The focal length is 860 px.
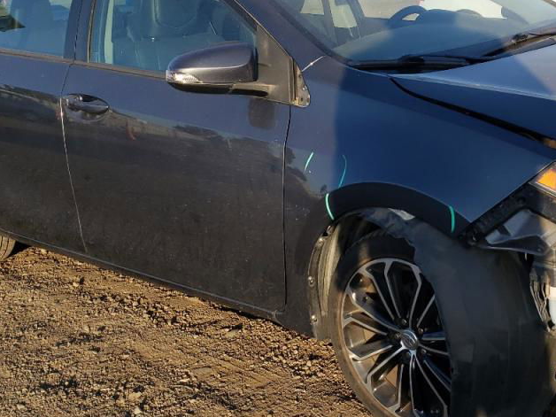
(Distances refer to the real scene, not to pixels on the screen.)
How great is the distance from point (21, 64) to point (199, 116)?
129 centimetres

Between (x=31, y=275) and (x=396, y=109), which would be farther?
(x=31, y=275)

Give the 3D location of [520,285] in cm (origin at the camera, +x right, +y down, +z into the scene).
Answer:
(73, 23, 256)

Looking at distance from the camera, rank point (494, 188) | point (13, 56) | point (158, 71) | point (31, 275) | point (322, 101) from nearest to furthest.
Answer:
point (494, 188), point (322, 101), point (158, 71), point (13, 56), point (31, 275)

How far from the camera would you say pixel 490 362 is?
2.57 m

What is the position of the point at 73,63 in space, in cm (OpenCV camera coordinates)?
(-89, -64, 391)

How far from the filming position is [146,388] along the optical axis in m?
3.62

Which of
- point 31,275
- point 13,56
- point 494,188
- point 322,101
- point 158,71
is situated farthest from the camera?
point 31,275

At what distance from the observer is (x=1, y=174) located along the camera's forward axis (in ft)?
14.5

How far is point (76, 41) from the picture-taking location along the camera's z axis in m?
3.93

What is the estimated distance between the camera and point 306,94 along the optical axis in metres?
3.03

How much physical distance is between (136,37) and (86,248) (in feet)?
3.29

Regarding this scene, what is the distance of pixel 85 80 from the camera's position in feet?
12.5

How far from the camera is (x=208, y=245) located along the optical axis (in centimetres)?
343

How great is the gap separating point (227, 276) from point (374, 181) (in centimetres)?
89

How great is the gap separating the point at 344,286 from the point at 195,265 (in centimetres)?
80

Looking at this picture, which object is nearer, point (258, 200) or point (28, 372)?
point (258, 200)

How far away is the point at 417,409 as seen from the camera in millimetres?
2925

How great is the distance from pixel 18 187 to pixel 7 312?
68 cm

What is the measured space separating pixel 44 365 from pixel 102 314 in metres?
0.51

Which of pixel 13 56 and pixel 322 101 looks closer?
pixel 322 101

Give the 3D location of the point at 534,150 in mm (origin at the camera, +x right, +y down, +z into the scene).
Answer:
(765, -172, 2507)

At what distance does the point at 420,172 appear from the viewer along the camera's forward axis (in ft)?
8.72
